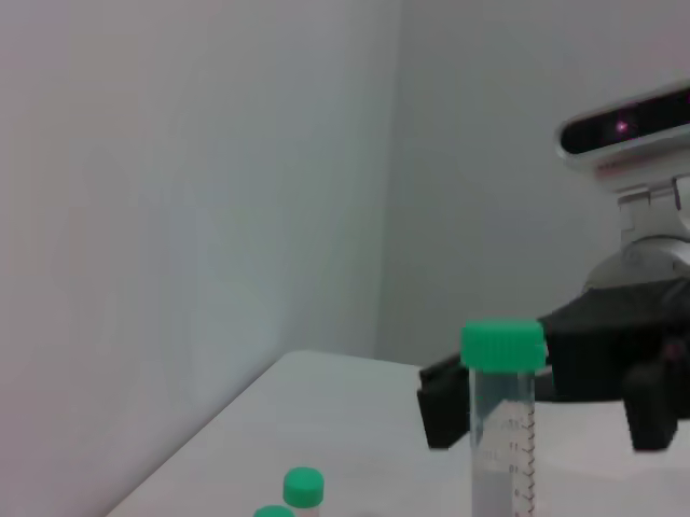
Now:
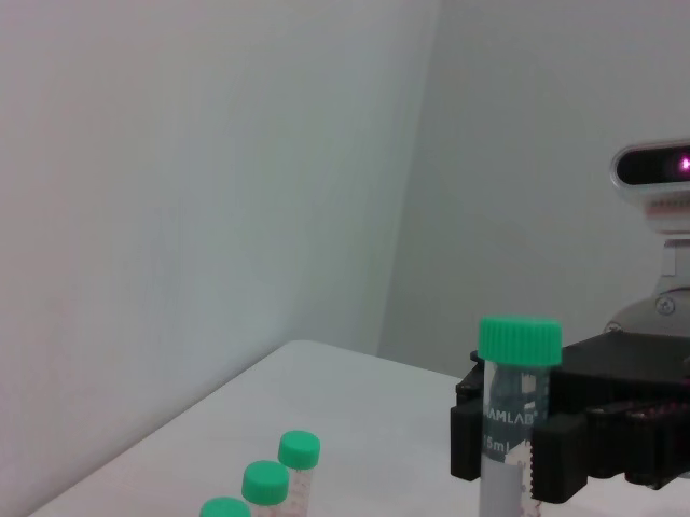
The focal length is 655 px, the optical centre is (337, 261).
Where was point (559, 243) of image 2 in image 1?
[539, 224]
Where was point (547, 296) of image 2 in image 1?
[533, 277]
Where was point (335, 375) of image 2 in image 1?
[333, 384]
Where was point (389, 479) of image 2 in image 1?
[398, 488]
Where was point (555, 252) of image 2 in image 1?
[537, 233]
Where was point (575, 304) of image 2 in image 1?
[561, 282]
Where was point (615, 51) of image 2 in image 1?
[574, 28]
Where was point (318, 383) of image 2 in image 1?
[317, 396]
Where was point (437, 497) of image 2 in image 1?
[447, 500]
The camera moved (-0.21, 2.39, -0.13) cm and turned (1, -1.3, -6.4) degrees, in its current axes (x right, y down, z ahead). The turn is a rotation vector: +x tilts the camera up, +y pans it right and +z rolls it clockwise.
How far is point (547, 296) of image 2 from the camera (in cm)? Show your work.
Match in image 1: (533, 277)
Lens distortion: small
Without the rotation = (533, 277) rotated by (-1, 1.3, 6.4) degrees = (546, 311)
Disparity in y = 311 − 296 = 15 px
Pixels from centre = 311 − 261 = 50 px
Depth = (focal length × move down − pixels from centre × move ahead) / disparity = (655 × 2.39 − 50 × (-0.13)) / 15 = (1565.45 − (-6.5)) / 15 = 1571.95 / 15 = 104.8 cm
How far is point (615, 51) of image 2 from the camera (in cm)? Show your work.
Match in image 1: (574, 28)
Lens distortion: small
Without the rotation = (574, 28) rotated by (-1, 1.3, 6.4) degrees = (614, 67)
Disparity in y = 67 − 51 = 16 px
Pixels from centre = 67 − 261 = -194 px
Depth = (focal length × move down − pixels from centre × move ahead) / disparity = (655 × 2.39 − (-194) × (-0.13)) / 16 = (1565.45 − 25.22) / 16 = 1540.23 / 16 = 96.3 cm
